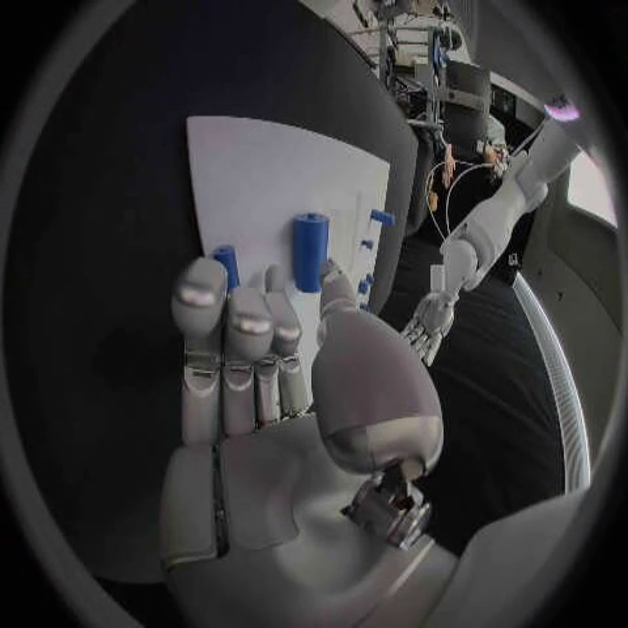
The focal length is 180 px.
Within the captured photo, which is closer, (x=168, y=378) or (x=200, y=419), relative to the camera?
(x=200, y=419)

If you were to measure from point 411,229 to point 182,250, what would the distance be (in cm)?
159.4

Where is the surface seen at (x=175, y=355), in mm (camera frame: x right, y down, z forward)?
(-105, 26, 114)

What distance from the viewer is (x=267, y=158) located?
117 millimetres

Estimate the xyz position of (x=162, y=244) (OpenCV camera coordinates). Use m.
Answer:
(-0.092, -0.035, 0.085)

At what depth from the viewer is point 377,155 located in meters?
0.26

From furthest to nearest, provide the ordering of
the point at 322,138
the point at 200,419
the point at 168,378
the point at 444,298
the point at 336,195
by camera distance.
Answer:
1. the point at 444,298
2. the point at 336,195
3. the point at 322,138
4. the point at 168,378
5. the point at 200,419

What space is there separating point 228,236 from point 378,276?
488 millimetres

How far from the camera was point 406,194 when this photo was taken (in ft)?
1.65

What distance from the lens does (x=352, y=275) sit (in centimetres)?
30.5

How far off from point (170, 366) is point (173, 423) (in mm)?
53

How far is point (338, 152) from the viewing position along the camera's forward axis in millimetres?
173

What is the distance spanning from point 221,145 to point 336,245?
6.81 inches

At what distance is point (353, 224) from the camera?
25.2cm

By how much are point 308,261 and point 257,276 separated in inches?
1.84

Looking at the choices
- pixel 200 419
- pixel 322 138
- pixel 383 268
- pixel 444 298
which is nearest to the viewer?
pixel 200 419

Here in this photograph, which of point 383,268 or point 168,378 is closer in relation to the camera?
point 168,378

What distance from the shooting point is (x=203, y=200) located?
0.307ft

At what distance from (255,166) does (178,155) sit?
0.188 ft

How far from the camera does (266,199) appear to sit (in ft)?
0.43

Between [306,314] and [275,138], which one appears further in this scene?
[306,314]

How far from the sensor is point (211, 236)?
10.7 centimetres

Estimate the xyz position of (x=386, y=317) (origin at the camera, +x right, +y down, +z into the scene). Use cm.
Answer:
(57.4, 2.3, 123.2)
